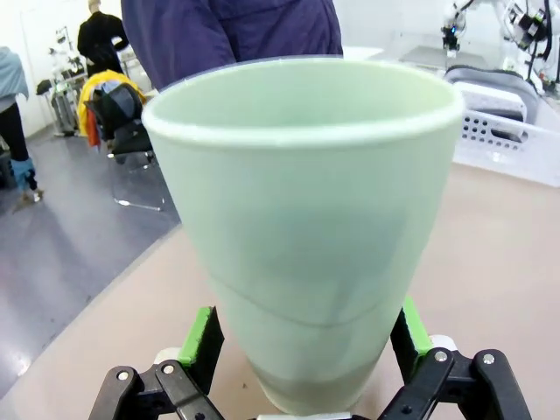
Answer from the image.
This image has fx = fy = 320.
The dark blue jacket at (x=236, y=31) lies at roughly 17 inches from the camera.
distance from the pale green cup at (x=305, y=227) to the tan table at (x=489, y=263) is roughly 10 inches
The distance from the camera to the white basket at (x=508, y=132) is 12 inches.
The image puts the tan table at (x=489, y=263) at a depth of 9 inches.
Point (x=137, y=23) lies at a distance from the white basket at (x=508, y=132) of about 21 inches.
